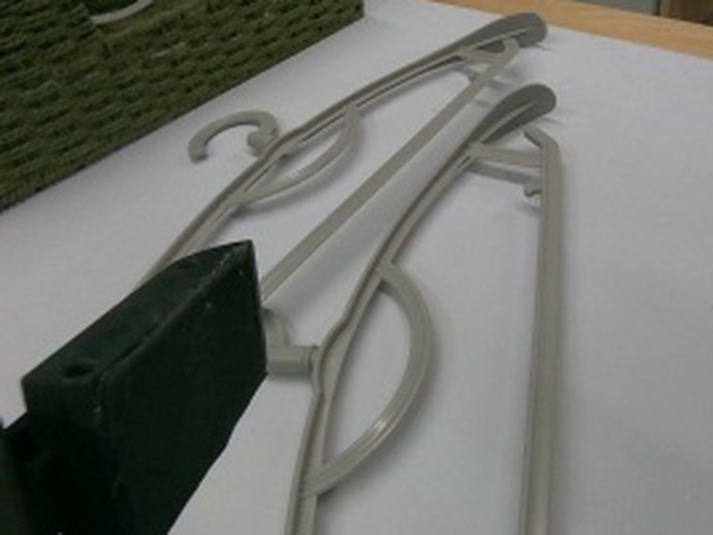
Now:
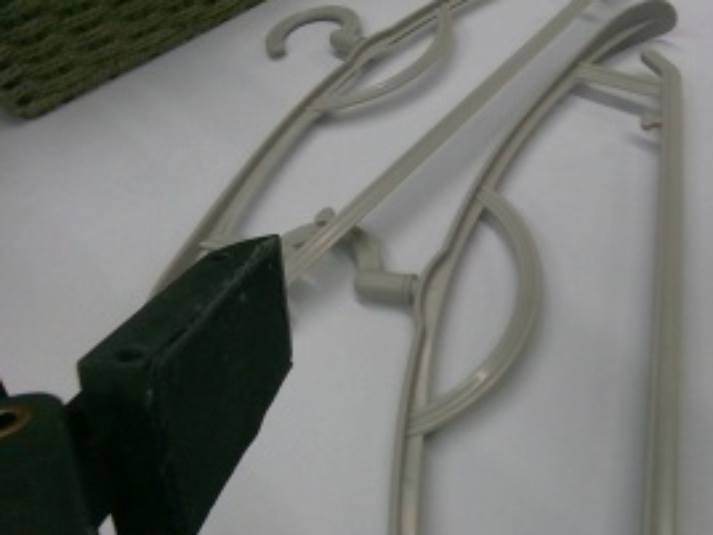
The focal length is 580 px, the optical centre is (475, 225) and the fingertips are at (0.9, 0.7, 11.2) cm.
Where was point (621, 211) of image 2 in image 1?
[508, 271]
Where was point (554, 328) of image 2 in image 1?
[445, 385]
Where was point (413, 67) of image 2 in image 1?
[323, 157]
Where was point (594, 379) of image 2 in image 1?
[483, 426]
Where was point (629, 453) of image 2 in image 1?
[515, 493]
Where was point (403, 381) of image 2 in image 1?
[299, 447]
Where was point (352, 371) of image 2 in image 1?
[253, 443]
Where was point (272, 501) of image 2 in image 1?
out of view
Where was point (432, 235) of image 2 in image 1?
[333, 309]
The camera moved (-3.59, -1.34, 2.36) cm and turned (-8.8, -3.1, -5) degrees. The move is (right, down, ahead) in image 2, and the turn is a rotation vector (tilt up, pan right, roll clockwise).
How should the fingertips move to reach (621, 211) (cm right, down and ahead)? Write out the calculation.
In image 1: (508, 271)
Lens distortion: small
Corrected for the turn = (508, 271) rotated by (8.8, 3.1, 5) degrees = (539, 186)
Shift in x = 539 - 621 = -82 px
Pixels from centre = 539 - 475 = 64 px
Depth = (focal length * move right - pixels from centre * move ahead) / shift = (580 * (-3.59) - 64 * 2.36) / (-82) = (-2082.2 - 151.04) / (-82) = -2233.24 / (-82) = 27.2 cm
Right of the camera = (x - centre x) * depth / focal length = (621 - 475) * 27.2 / 580 = 6.8 cm
Down from the camera = (y - centre y) * depth / focal length = (211 - 225) * 27.2 / 580 = -0.7 cm
Offset = (right, down, depth) - fingertips = (6.8, -0.7, 27.2) - (0.9, 0.7, 11.2) = (5.9, -1.4, 16.0) cm
Between the fingers? no
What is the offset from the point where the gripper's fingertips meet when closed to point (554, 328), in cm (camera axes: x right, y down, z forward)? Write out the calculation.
In image 1: (445, 385)
Lens distortion: small
Corrected for the turn = (445, 385) rotated by (8.8, 3.1, 5) degrees = (467, 290)
Shift in x = 467 - 554 = -87 px
Pixels from centre = 467 - 475 = -8 px
Depth = (focal length * move right - pixels from centre * move ahead) / shift = (580 * (-3.59) - (-8) * 2.36) / (-87) = (-2082.2 - (-18.88)) / (-87) = -2063.32 / (-87) = 23.7 cm
Right of the camera = (x - centre x) * depth / focal length = (554 - 475) * 23.7 / 580 = 3.2 cm
Down from the camera = (y - centre y) * depth / focal length = (328 - 225) * 23.7 / 580 = 4.2 cm
Offset = (right, down, depth) - fingertips = (3.2, 4.2, 23.7) - (0.9, 0.7, 11.2) = (2.3, 3.5, 12.5) cm
Between the fingers? no
